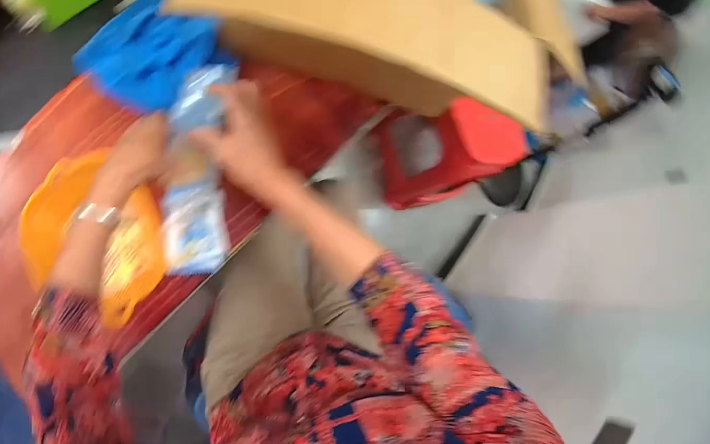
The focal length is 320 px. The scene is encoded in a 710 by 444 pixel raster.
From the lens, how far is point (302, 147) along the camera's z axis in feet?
1.467

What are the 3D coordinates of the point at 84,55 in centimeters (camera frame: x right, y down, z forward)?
(-40.8, -26.5, 32.0)

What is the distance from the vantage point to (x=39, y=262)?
24.5 centimetres

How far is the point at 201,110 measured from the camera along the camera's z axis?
38.5 cm

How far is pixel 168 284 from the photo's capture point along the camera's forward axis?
1.288 feet

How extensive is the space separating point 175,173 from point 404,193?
0.888 metres

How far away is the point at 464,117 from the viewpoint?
31.98 inches

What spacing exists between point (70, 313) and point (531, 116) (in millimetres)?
468

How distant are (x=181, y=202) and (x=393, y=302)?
0.297 metres

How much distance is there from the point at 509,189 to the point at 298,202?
1372 mm

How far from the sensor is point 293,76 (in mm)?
455

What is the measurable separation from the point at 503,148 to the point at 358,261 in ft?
2.456

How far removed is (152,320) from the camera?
1.210 feet

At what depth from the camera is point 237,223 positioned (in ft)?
1.438

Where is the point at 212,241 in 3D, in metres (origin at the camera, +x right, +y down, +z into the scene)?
(-0.186, 0.027, 0.396)

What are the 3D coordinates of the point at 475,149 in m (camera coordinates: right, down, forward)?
(0.342, -0.195, 0.842)

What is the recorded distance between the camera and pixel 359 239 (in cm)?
36.9
